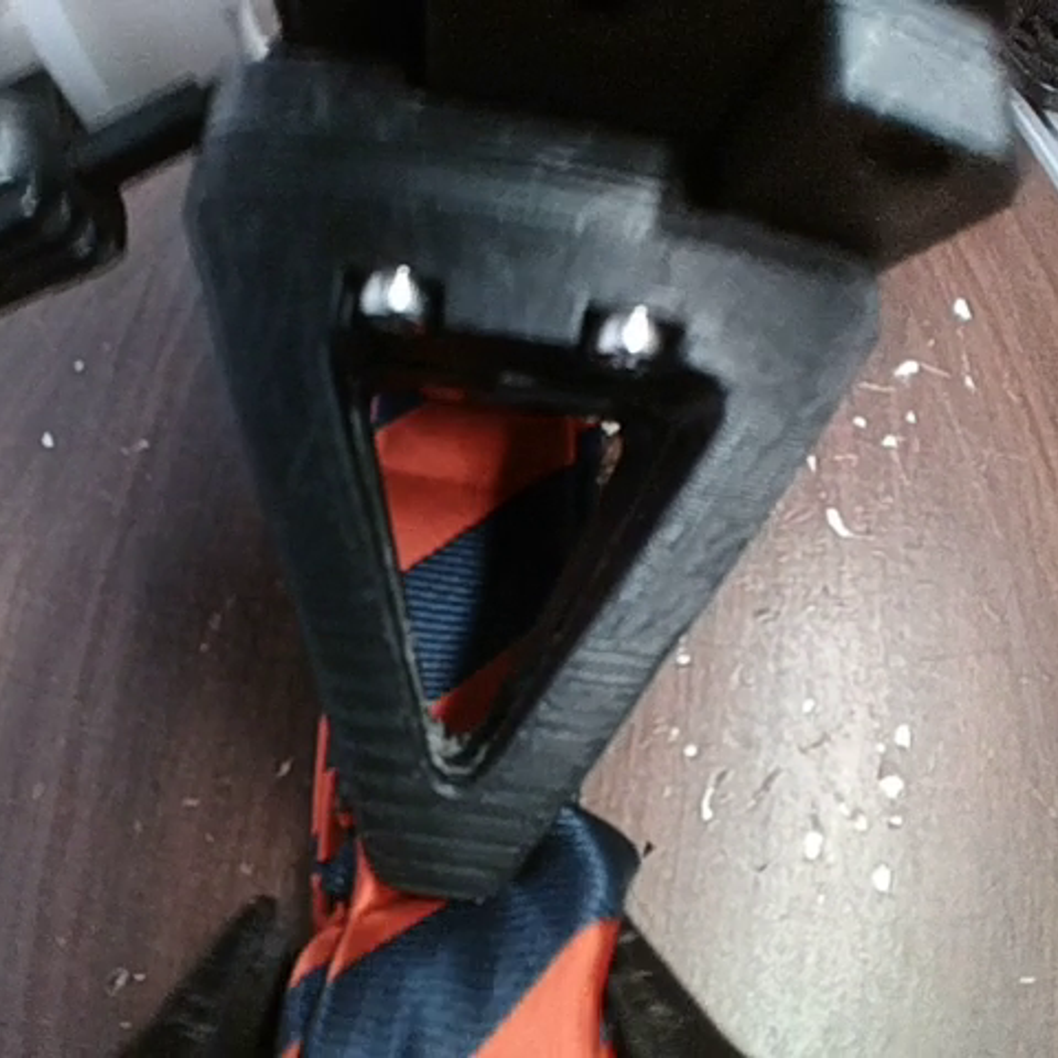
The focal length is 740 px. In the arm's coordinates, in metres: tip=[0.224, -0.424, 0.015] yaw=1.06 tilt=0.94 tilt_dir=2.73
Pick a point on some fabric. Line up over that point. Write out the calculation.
Fabric: at (402, 975)
Going straight down, the gripper lands at: (432, 936)
Offset right in the picture ≈ 0.000 m
Offset up in the picture ≈ -0.004 m
Picture right, in the arm's axes = (cos(yaw), sin(yaw)) = (cos(1.06), sin(1.06)) = (0.489, 0.872)
Picture up, in the arm's axes = (-sin(yaw), cos(yaw)) = (-0.872, 0.489)
Move = offset right × picture right + offset up × picture up = 0.000 × (0.489, 0.872) + (-0.004) × (-0.872, 0.489) = (0.003, -0.002) m
Target = tip + move = (0.224, -0.424) + (0.003, -0.002) = (0.227, -0.426) m
Distance to move = √(0.003² + (-0.002)²) = 0.004 m
Lined up already (within 0.02 m)? 0.004 < 0.02, so yes
